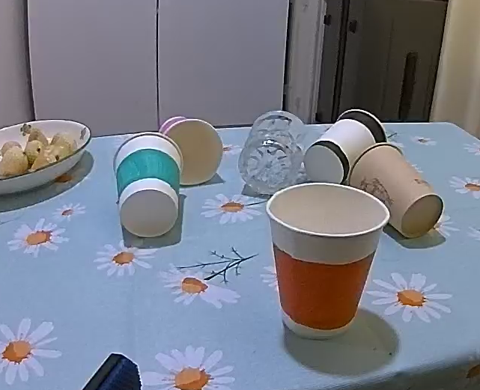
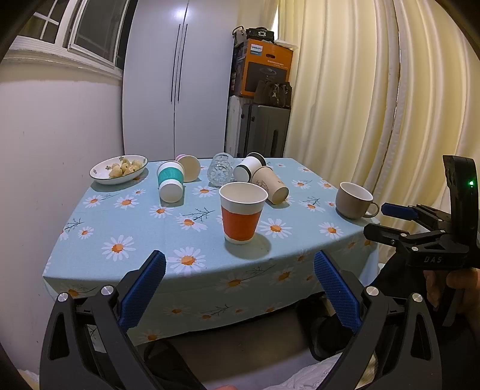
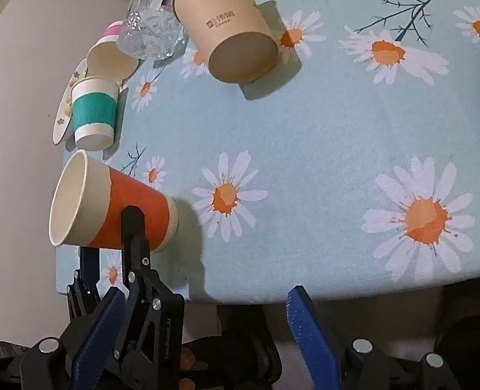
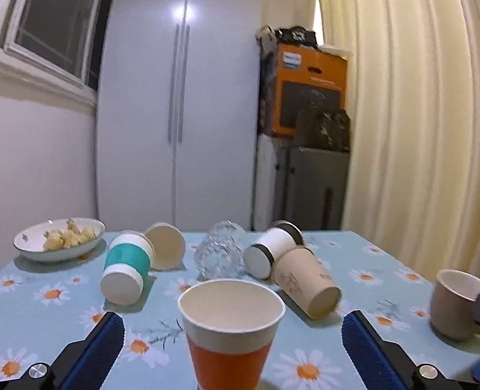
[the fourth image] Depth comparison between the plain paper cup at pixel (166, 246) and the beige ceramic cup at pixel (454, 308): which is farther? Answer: the plain paper cup
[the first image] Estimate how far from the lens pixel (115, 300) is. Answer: 35.1 centimeters
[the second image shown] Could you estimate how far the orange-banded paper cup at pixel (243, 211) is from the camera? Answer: 28.0 centimeters
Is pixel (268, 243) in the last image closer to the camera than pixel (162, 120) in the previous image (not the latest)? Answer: no
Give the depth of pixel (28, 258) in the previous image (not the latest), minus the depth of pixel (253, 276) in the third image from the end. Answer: 30.4 centimeters
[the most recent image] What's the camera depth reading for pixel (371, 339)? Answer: 8.0 centimeters
